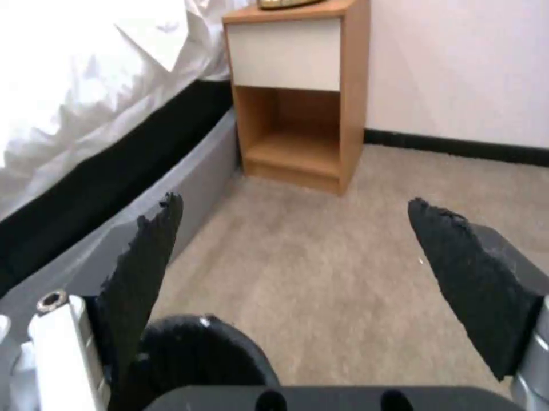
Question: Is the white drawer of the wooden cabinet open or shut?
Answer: It is shut.

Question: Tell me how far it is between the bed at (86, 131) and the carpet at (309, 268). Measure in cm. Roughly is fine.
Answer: Roughly 57 centimetres in a straight line.

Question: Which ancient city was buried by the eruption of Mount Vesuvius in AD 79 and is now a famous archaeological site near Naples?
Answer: The city was Pompeii.

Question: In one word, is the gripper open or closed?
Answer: Open

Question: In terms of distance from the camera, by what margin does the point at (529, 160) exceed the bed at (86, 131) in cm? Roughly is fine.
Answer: Something like 34 centimetres.

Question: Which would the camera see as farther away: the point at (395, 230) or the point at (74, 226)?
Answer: The point at (395, 230), by depth.

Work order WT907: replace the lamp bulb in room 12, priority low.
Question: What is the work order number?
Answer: WT907

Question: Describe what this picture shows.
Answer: A gripper with dark fingers is in a carpeted bedroom, with a white-covered bed on the left, a small wooden nightstand in the corner and a rounded black object close to the camera.

